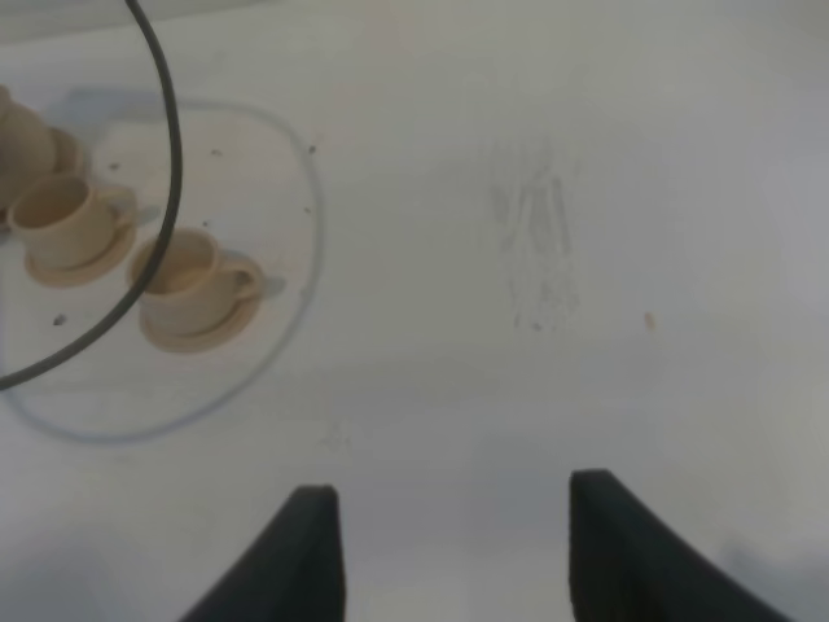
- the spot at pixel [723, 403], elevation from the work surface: 0 centimeters
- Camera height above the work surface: 34 centimeters
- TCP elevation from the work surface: 23 centimeters
